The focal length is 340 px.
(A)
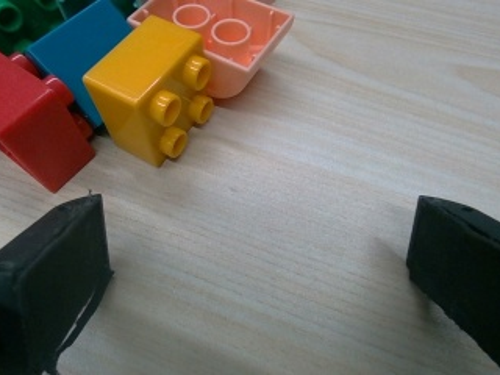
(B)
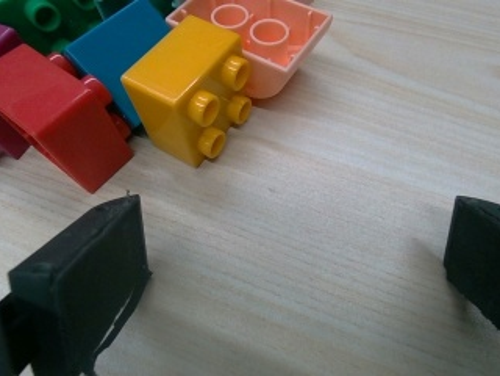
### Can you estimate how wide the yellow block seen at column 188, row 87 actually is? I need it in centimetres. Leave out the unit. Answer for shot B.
4.0

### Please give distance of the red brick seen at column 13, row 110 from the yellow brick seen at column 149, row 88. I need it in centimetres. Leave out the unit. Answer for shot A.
3.5

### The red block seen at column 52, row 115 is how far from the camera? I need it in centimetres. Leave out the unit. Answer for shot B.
8.6

